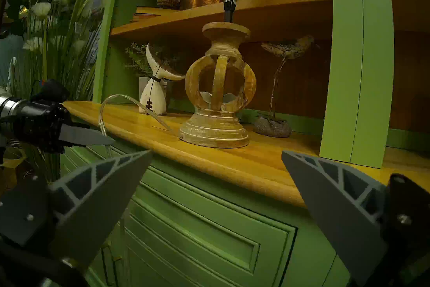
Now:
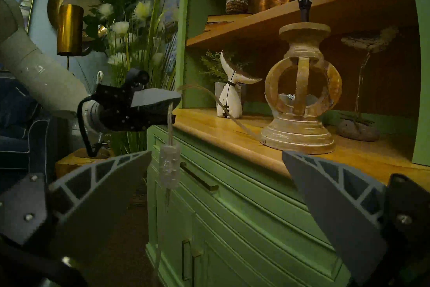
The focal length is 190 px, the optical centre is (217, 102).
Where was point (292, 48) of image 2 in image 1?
[213, 46]
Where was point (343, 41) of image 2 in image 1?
[263, 46]
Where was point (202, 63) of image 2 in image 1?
[127, 55]
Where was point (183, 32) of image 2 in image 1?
[109, 20]
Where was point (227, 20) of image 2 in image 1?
[156, 12]
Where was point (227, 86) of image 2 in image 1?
[151, 81]
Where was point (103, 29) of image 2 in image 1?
[24, 10]
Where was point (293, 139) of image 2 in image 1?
[209, 133]
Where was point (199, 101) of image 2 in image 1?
[121, 96]
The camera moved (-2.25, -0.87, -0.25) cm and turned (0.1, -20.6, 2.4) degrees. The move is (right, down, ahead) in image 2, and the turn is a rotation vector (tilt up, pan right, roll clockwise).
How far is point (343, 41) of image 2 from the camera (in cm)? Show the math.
Match in image 1: (263, 46)
Lens distortion: too large to triangulate
Depth by eye ≈ 44.0 cm
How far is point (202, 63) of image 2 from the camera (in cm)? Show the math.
Match in image 1: (127, 55)
Lens distortion: small
Without the rotation = (127, 55) rotated by (-0.1, 20.6, -2.4) degrees = (200, 62)
Shift in x = 200 - 202 = -2 px, too small to triangulate
Depth by eye ≈ 93.7 cm
